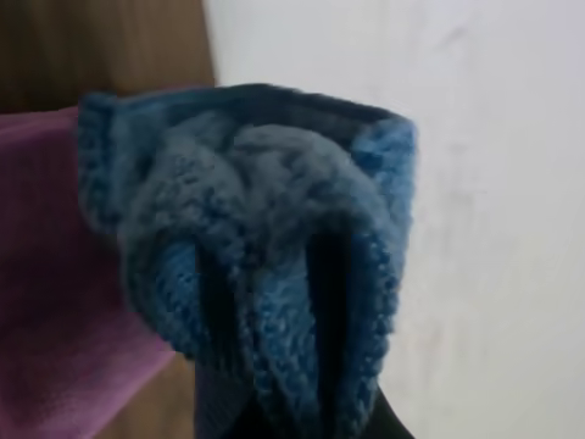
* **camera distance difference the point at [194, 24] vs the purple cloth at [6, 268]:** 11.4 cm.
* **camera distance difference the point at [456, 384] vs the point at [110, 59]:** 16.9 cm.
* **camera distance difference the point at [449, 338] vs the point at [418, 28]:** 9.4 cm.
